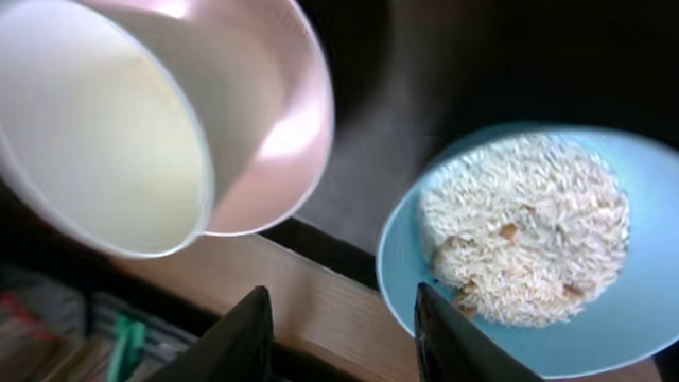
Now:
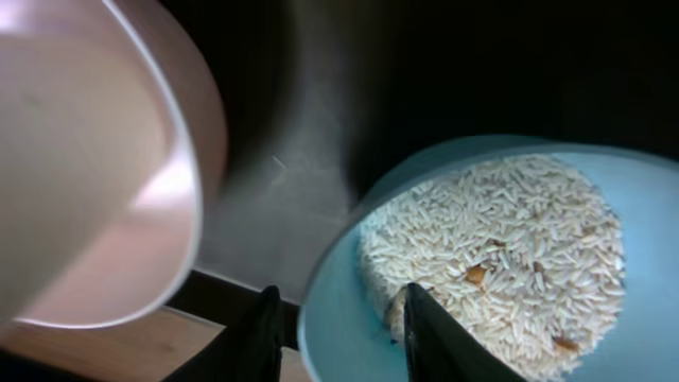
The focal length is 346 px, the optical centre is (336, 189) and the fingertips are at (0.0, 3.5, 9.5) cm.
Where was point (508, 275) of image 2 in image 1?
[534, 233]
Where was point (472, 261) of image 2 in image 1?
[507, 220]
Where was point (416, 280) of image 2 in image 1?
[460, 232]
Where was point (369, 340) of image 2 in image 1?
[419, 277]
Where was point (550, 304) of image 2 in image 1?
[565, 258]
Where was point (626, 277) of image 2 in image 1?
[629, 243]
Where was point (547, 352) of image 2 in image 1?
[559, 297]
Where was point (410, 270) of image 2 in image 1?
[456, 224]
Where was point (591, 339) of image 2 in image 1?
[595, 289]
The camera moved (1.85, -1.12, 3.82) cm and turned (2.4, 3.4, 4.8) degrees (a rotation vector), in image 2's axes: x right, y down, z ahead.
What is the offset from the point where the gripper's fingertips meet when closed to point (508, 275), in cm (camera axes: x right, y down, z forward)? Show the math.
In image 1: (534, 233)
Lens distortion: small
With the camera's turn undone = (534, 233) rotated by (-2.4, -3.4, -4.8) degrees = (512, 231)
Disparity in y = 231 - 275 = -44 px
Pixels from centre = 231 - 189 = 42 px
Depth = (focal length * move down - pixels from centre * move ahead) / disparity = (346 * (-1.12) - 42 * 3.82) / (-44) = (-387.52 - 160.44) / (-44) = -547.96 / (-44) = 12.5 cm
Right of the camera = (x - centre x) * depth / focal length = (508 - 336) * 12.5 / 346 = 6.2 cm
Down from the camera = (y - centre y) * depth / focal length = (275 - 189) * 12.5 / 346 = 3.1 cm
Offset = (right, down, depth) - fingertips = (6.2, 3.1, 12.5) - (0.0, 3.5, 9.5) = (6.2, -0.4, 3.0) cm
Between the fingers? no
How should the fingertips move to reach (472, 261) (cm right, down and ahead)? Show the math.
In image 1: (507, 220)
Lens distortion: small
With the camera's turn undone = (507, 220) rotated by (-2.4, -3.4, -4.8) degrees = (485, 220)
Disparity in y = 220 - 261 = -41 px
Pixels from centre = 220 - 189 = 31 px
Depth = (focal length * move down - pixels from centre * move ahead) / disparity = (346 * (-1.12) - 31 * 3.82) / (-41) = (-387.52 - 118.42) / (-41) = -505.94 / (-41) = 12.3 cm
Right of the camera = (x - centre x) * depth / focal length = (472 - 336) * 12.3 / 346 = 4.8 cm
Down from the camera = (y - centre y) * depth / focal length = (261 - 189) * 12.3 / 346 = 2.6 cm
Offset = (right, down, depth) - fingertips = (4.8, 2.6, 12.3) - (0.0, 3.5, 9.5) = (4.8, -0.9, 2.8) cm
Between the fingers? no
